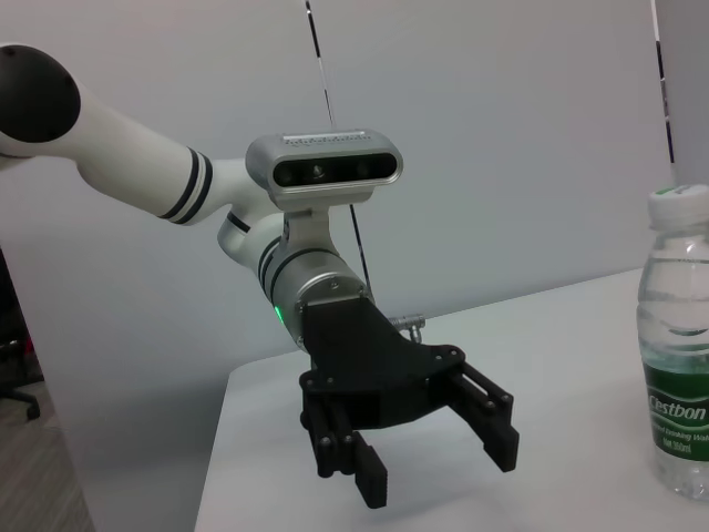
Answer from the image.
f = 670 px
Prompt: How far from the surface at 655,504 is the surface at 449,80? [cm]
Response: approximately 55.9 cm

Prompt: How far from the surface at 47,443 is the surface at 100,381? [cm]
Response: approximately 245.0 cm

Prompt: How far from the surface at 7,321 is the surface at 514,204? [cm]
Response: approximately 307.1 cm

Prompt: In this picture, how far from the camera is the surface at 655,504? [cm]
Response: approximately 39.9 cm

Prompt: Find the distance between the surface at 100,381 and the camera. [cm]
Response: approximately 82.1 cm

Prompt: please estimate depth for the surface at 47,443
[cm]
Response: approximately 294.4 cm

